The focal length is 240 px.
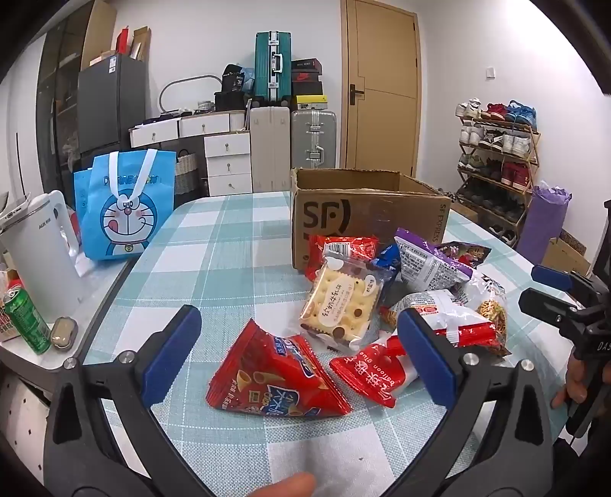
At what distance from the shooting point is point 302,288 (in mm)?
276

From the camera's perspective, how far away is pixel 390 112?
2210mm

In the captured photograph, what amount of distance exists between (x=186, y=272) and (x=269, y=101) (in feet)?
5.555

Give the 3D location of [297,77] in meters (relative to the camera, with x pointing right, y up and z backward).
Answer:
(-0.010, 1.345, -1.610)

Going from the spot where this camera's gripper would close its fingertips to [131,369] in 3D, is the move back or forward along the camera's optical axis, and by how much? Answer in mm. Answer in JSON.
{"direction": "back", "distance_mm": 78}

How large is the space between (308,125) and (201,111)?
882mm

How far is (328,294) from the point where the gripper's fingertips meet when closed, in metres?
0.083

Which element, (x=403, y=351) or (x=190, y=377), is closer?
(x=403, y=351)

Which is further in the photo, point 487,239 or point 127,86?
point 127,86

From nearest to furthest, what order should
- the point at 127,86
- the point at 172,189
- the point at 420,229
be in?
the point at 420,229, the point at 172,189, the point at 127,86

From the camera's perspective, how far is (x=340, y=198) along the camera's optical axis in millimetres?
250

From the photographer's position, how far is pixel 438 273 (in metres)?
0.195

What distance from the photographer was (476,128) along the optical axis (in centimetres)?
127.3

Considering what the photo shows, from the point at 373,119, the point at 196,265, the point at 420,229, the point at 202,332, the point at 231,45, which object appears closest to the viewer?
the point at 202,332

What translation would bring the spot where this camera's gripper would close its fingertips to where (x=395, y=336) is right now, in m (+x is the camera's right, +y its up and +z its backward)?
(0.068, -0.034, -0.016)

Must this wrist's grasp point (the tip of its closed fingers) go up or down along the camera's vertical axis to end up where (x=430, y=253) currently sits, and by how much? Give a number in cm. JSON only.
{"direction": "up", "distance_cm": 2.2}

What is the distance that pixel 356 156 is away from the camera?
2.394 m

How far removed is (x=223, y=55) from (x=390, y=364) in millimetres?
2469

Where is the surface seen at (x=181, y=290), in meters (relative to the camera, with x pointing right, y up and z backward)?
(-0.147, -0.063, -0.264)

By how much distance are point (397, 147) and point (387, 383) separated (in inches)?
109.85

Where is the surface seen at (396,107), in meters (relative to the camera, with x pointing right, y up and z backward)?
(1.097, 1.494, -2.186)

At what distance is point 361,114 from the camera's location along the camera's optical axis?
2179 mm

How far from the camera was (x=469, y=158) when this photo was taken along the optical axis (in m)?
1.465

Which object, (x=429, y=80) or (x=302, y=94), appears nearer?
(x=302, y=94)

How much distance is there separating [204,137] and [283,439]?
6.140ft

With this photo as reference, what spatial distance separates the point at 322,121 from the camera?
1.637 m

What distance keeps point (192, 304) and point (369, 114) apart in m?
2.560
